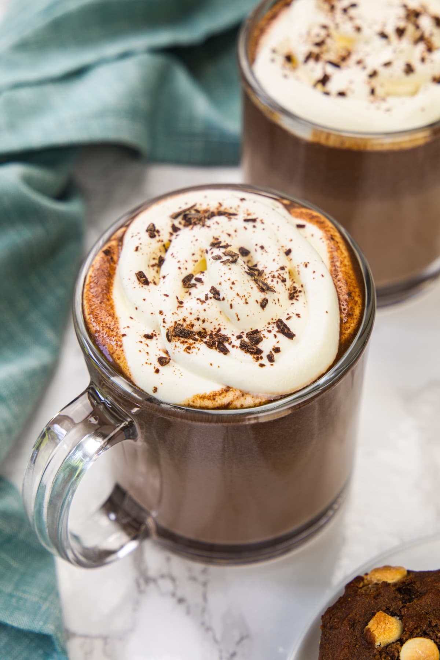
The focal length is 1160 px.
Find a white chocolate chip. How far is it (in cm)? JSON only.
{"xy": [387, 574], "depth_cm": 33.3}
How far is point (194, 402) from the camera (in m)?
0.31
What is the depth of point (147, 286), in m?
0.34
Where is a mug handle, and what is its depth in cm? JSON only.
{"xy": [66, 475], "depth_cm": 32.6}
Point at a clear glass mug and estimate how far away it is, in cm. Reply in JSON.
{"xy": [197, 459], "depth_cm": 32.8}
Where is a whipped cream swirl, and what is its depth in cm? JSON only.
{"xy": [223, 296], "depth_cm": 32.6}
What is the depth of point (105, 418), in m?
0.33
